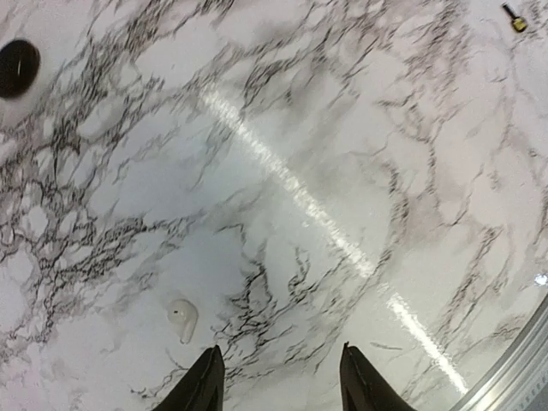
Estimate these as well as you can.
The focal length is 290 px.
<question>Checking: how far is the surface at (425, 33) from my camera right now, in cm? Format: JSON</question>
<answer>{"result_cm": 16.9}</answer>
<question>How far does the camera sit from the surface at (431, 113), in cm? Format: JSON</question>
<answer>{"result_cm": 17.3}</answer>
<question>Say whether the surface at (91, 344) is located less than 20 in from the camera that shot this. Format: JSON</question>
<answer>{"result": true}</answer>
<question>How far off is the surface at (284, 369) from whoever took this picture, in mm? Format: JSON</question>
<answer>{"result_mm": 178}</answer>
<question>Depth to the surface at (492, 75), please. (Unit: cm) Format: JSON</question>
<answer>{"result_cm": 17.4}</answer>
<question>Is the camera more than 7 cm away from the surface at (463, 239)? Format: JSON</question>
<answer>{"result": true}</answer>
